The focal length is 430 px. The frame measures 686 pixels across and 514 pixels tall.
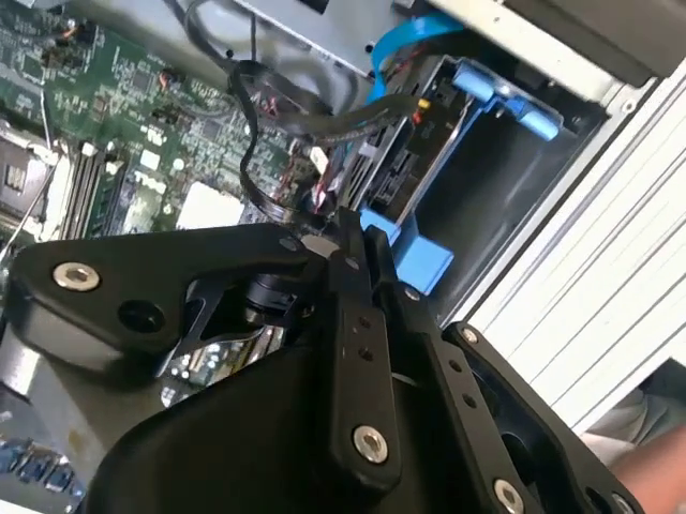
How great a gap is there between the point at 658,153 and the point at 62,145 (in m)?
0.469

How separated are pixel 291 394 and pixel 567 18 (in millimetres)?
161

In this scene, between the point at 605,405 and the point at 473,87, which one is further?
the point at 605,405

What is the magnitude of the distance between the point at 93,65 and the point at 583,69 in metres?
0.325

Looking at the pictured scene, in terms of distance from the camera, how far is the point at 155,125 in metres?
0.328

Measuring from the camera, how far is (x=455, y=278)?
0.228 m

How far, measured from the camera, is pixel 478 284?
0.204 meters

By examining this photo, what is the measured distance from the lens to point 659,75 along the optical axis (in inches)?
6.12

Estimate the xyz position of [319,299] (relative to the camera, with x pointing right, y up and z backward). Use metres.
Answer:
(-0.005, -0.011, -0.107)

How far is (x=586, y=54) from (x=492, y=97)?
3.7cm

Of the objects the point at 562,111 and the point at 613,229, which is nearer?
the point at 562,111

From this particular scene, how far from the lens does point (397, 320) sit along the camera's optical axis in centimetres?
11.4

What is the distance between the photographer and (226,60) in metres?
0.310

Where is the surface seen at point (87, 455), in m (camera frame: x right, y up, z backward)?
(-0.037, -0.029, -0.061)

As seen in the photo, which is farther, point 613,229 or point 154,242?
point 613,229

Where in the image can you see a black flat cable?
[334, 125]

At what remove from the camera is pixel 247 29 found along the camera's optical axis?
306 millimetres

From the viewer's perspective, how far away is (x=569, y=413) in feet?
1.445
